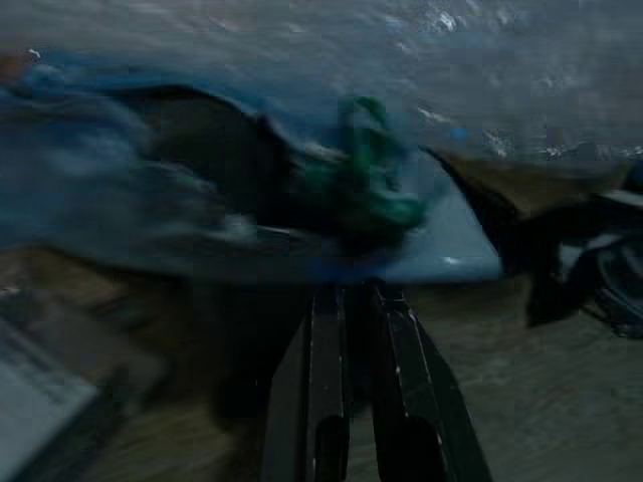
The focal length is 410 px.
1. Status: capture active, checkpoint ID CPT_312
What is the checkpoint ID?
CPT_312
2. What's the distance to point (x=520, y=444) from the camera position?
about 15.5 cm
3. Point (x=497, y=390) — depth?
about 17.0 cm
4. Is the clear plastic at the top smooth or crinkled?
Crinkled
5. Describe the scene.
A dim, blurry view shows two dark gripper fingers pointing at a bluish plastic-like item with something green on it. Shiny, crinkled clear plastic spans the top, a pale boxy object sits at the lower left, and dark items lie at the right. The surface below looks brownish.
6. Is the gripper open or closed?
Nearly closed, with a narrow gap
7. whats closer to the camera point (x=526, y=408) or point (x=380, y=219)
point (x=380, y=219)
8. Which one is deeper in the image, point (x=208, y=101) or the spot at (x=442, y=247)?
the spot at (x=442, y=247)
